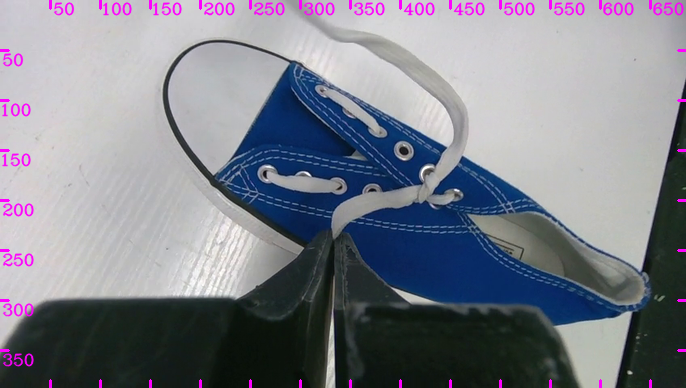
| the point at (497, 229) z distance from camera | 20.5 cm. |
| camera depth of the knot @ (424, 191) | 16.1 cm. |
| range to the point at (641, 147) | 26.6 cm. |
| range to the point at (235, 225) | 19.8 cm. |
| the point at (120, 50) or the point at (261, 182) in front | The point at (261, 182). |
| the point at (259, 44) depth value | 21.4 cm. |
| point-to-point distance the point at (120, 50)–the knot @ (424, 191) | 18.6 cm. |
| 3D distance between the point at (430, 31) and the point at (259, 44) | 11.6 cm. |
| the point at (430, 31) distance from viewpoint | 24.1 cm. |
